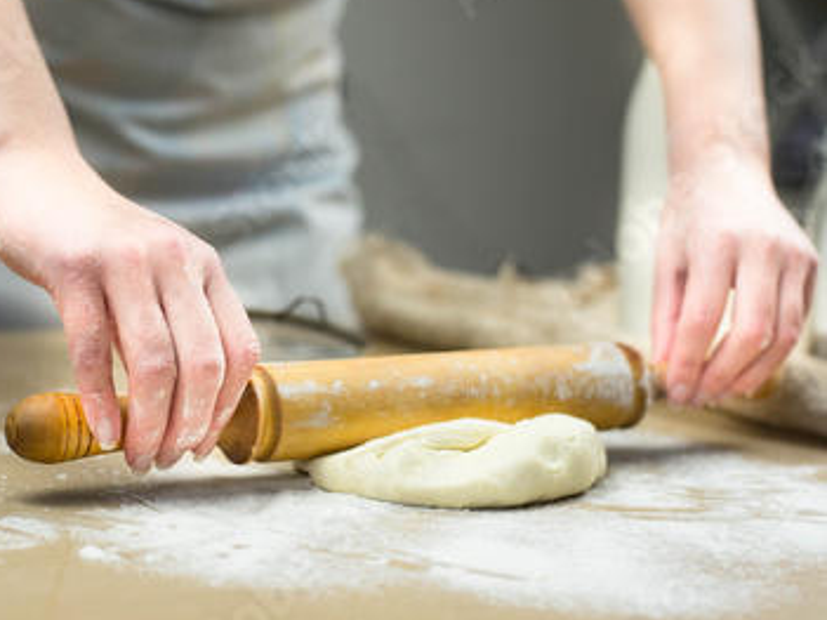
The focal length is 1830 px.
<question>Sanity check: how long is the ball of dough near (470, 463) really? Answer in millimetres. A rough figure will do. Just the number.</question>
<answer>136</answer>
